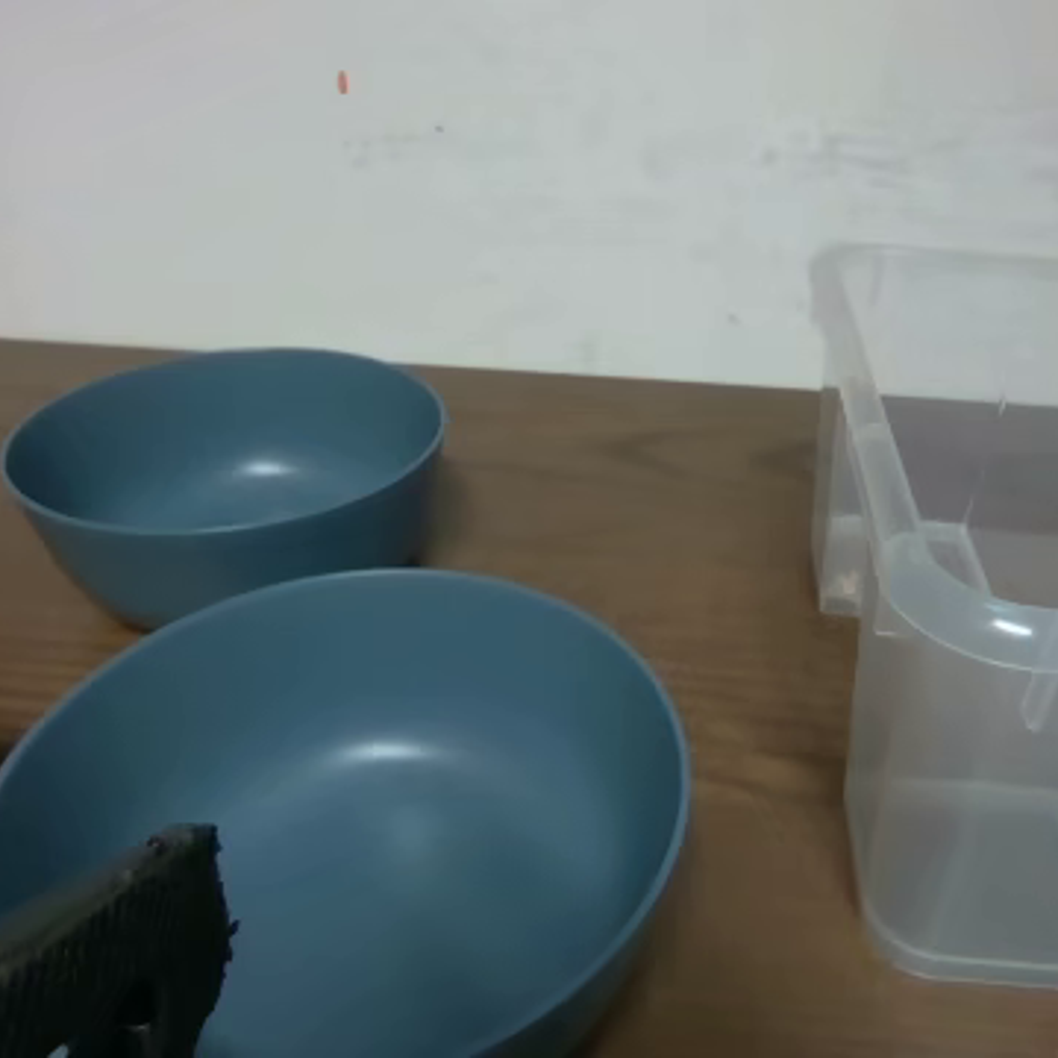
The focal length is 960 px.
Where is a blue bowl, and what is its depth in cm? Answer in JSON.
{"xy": [221, 474], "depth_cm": 46.1}
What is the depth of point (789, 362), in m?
0.606
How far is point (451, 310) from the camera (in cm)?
59.5
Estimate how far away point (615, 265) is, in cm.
57.6
